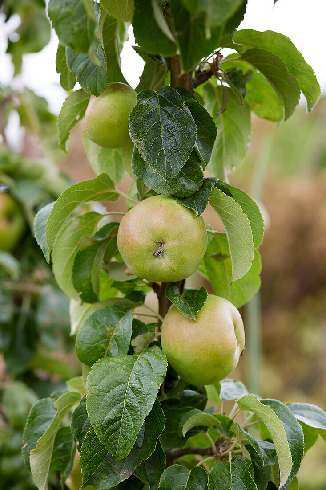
Depth to the green apple at pixel (x=204, y=341), please. Give it in mm.
Answer:
519 mm
Can I get the width of the green apple at pixel (x=204, y=341)? Give it in mm.
Answer:
73 mm
How wide is the green leaf at pixel (x=126, y=398), for grasping purposes? Give it in mm.
Answer:
54 mm
What is the Euclidean distance between the green apple at pixel (x=204, y=341) and the green leaf at pixel (x=126, y=398)? Give it in mm.
Answer:
77 mm
